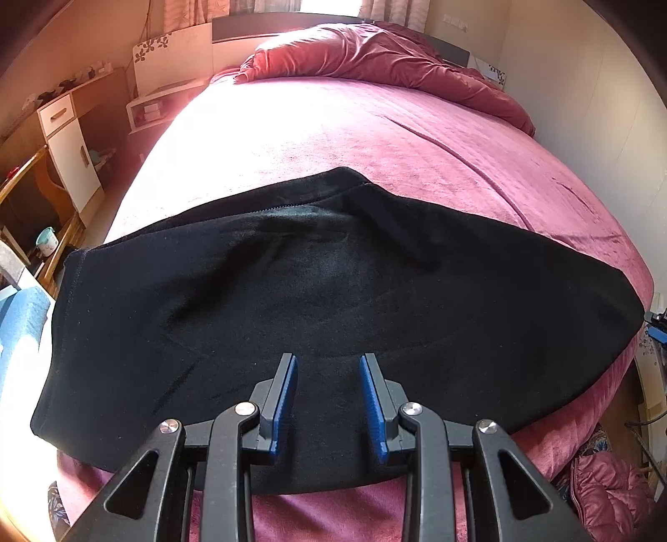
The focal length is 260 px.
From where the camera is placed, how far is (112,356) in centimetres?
12.5

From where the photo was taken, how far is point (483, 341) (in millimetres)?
159

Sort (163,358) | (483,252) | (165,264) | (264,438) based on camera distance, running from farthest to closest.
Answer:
(483,252) > (165,264) > (163,358) > (264,438)

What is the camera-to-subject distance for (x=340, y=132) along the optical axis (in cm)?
35.6

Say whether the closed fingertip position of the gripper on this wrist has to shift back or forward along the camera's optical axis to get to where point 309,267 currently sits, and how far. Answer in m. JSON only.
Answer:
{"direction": "forward", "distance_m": 0.048}

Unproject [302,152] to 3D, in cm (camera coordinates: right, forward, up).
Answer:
(-3.4, 30.3, 18.4)

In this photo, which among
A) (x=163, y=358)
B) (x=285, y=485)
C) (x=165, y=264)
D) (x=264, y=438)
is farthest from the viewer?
(x=165, y=264)

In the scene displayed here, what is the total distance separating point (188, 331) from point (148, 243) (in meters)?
0.10

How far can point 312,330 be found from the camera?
0.16m

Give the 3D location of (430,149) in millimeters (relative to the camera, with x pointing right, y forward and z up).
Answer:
(170, 357, 236)

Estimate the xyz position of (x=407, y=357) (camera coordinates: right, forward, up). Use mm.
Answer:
(50, 150, -42)

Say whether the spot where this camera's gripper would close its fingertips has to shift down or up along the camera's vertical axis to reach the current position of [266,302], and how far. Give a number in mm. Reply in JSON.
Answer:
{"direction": "up", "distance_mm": 27}

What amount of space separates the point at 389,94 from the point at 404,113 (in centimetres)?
25.2

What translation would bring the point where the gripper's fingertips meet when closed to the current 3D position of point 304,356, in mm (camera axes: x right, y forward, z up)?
(-14, 16, -3)

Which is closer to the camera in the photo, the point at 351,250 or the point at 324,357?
the point at 324,357

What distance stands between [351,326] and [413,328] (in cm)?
4.2

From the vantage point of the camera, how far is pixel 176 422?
65mm

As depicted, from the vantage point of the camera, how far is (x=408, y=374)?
0.14 m

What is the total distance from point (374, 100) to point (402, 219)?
0.58 metres

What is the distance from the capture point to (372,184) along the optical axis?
0.20 m

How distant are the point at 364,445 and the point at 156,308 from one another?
15.9cm

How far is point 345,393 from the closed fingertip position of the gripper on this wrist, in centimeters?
2.5

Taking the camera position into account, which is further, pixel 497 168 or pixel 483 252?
pixel 497 168

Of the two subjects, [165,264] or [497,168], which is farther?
[497,168]

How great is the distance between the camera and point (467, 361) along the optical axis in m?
0.15

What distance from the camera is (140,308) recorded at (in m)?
0.15

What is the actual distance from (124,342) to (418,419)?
7.07 inches
